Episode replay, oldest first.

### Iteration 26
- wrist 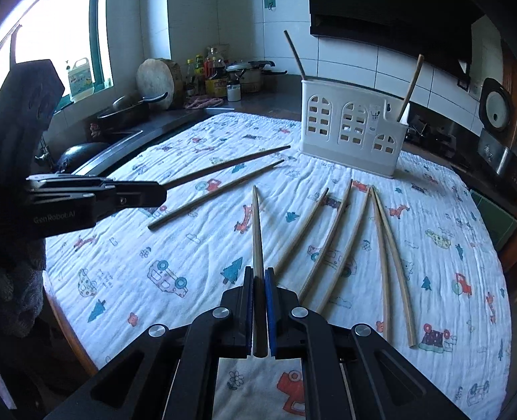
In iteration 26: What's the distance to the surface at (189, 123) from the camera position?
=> 780 millimetres.
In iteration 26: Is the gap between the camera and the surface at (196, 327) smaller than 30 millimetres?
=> No.

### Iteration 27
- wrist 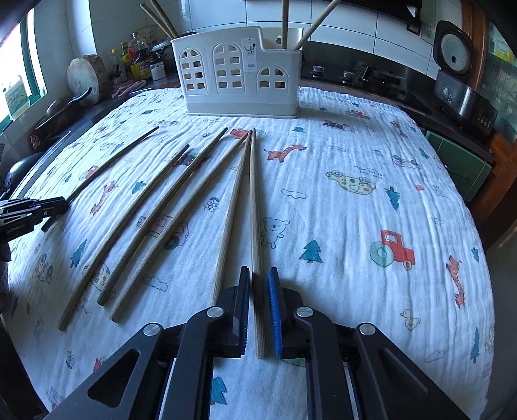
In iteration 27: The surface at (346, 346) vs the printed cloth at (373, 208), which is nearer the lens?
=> The surface at (346, 346).
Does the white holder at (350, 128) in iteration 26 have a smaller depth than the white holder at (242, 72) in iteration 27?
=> No.

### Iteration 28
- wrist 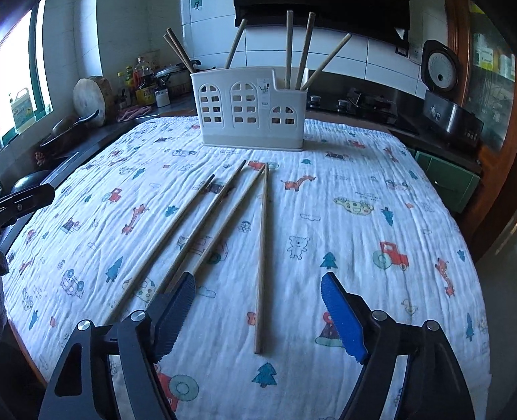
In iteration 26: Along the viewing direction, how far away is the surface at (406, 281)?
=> 164 millimetres.
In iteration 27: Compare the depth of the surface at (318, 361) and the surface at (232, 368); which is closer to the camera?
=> The surface at (318, 361).
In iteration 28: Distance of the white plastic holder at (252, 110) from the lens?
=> 304 millimetres.
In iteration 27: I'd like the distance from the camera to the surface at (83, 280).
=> 119 millimetres.
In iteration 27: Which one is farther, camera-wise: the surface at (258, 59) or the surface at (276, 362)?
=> The surface at (258, 59).
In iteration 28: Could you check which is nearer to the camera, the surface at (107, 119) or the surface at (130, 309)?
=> The surface at (130, 309).
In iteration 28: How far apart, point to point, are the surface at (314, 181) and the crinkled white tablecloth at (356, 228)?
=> 92 millimetres.
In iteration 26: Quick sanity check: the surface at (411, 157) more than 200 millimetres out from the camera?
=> Yes.
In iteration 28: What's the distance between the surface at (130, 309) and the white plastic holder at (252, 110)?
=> 313 millimetres.
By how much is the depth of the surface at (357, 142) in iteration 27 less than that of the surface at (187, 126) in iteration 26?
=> 529 millimetres.
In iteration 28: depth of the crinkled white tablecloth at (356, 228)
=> 201 millimetres.
